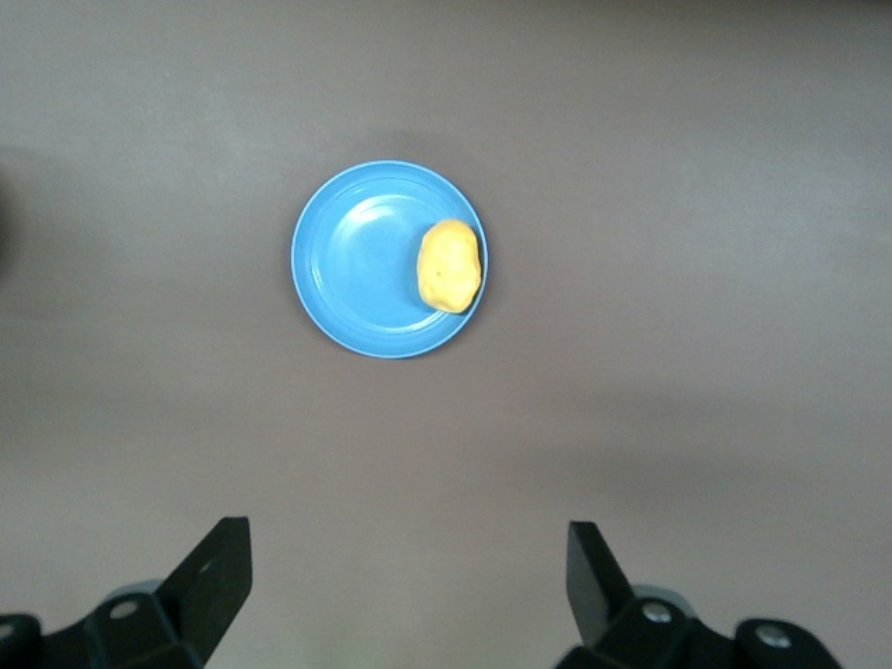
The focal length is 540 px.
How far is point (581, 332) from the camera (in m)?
0.585
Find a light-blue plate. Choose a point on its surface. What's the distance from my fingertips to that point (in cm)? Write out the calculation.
Where the fingertips would meet: at (414, 533), depth ≈ 16.4 cm
Light-blue plate: at (364, 223), depth ≈ 56.2 cm
Ahead = object depth − fingertip depth = 56.2 − 16.4 = 39.8 cm
Right of the fingertips ≈ -7.8 cm
Down from the fingertips ≈ -17.7 cm
Distance = √(ahead² + right² + down²) = √(39.8² + (-7.8)² + (-17.7)²) = 44.3 cm
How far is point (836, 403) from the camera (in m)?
0.595
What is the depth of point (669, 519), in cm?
61.5
